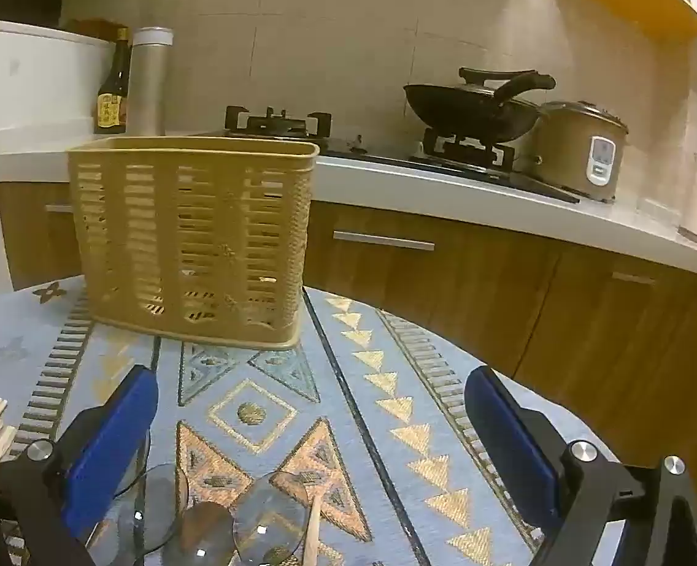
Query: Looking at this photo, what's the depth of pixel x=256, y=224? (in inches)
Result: Estimated at 9.3 inches.
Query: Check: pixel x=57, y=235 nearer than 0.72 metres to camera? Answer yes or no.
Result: Yes.
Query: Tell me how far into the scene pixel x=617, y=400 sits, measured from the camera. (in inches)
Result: 28.1 inches.
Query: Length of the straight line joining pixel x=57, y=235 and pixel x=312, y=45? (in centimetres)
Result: That's roughly 80.9 centimetres.
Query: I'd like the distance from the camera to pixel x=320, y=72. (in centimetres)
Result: I'd say 92.7 centimetres.
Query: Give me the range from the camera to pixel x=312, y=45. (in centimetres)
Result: 89.2 centimetres.
